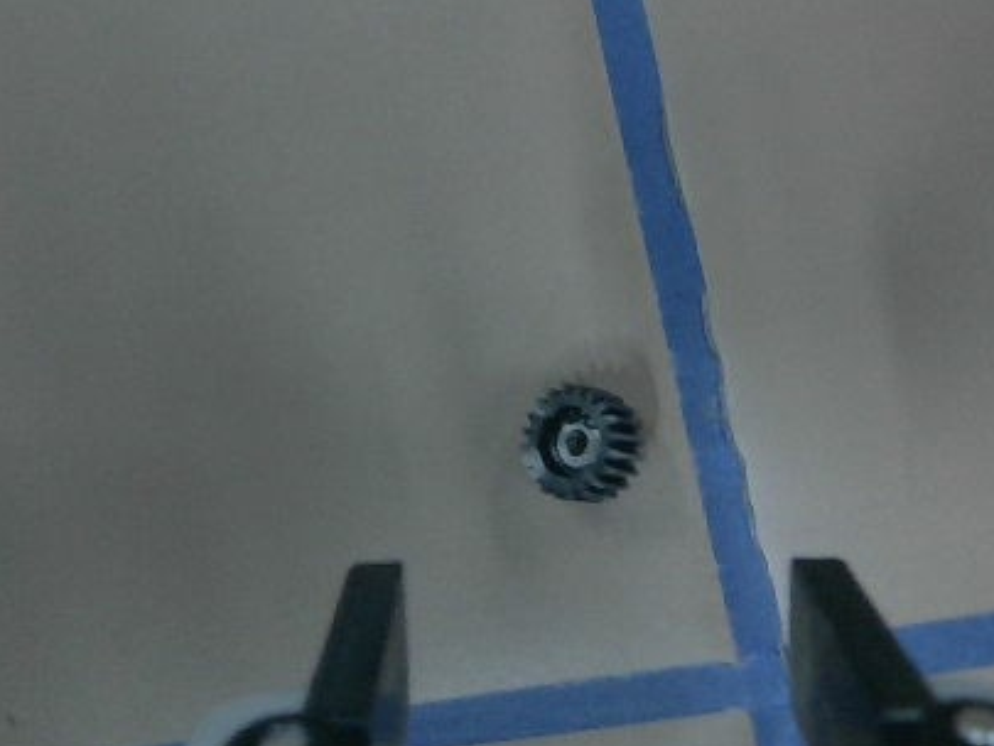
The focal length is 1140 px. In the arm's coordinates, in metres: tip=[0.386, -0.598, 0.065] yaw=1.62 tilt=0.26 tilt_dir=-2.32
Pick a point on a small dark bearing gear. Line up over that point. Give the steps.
Small dark bearing gear: pixel (585, 433)
Where the gripper would land: (635, 527)
Gap right in the image ~ -0.009 m
Gap up in the image ~ 0.018 m
Image right, in the arm's axes = (cos(yaw), sin(yaw)) = (cos(1.62), sin(1.62)) = (-0.049, 0.999)
Image up, in the arm's axes = (-sin(yaw), cos(yaw)) = (-0.999, -0.049)
Move = gap right * image right + gap up * image up = -0.009 * (-0.049, 0.999) + 0.018 * (-0.999, -0.049) = (-0.018, -0.010) m
Goal = tip + move = (0.386, -0.598) + (-0.018, -0.010) = (0.368, -0.608) m
Length of the move = sqrt((-0.018)**2 + (-0.010)**2) = 0.021 m
Lined up to begin with (within 0.02 m)? 0.021 >= 0.02, so no
